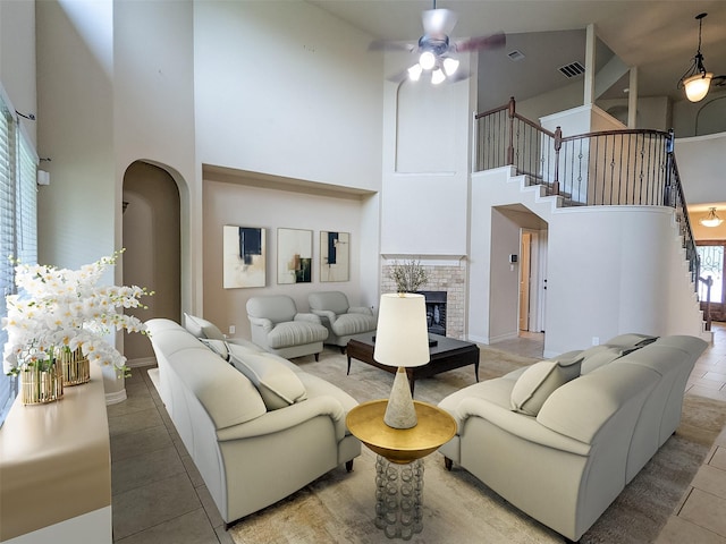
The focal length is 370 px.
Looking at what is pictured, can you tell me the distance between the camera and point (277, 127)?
530cm

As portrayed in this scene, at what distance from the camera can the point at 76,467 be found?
4.31 ft

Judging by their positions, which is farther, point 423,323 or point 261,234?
point 261,234

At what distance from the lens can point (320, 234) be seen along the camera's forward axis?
639cm

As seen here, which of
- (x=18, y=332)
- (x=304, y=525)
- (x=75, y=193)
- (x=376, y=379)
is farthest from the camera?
(x=376, y=379)

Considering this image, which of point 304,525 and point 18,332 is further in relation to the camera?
point 304,525

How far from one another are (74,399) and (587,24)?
26.4ft

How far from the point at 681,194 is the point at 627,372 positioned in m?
4.78

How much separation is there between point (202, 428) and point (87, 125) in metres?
3.22

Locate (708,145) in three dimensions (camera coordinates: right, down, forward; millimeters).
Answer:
(6953, -2546, 7355)

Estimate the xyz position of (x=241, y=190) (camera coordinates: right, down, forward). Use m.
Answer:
(-1.84, -1.22, 5.50)

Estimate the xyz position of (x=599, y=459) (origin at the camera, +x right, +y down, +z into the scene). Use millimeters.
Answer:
(1186, 942, 1833)

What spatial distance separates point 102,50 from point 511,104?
18.0ft

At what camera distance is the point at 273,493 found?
81.2 inches

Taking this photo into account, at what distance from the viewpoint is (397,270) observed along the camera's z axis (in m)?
6.57

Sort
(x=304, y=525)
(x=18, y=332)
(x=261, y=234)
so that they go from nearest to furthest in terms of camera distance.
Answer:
1. (x=18, y=332)
2. (x=304, y=525)
3. (x=261, y=234)

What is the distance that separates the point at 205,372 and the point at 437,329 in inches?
206

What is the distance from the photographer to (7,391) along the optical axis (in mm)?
1943

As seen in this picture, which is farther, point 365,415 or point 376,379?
point 376,379

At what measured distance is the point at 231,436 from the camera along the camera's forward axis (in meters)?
1.84

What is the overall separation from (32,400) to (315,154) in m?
4.78

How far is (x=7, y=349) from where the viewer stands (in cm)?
151

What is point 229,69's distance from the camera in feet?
15.8
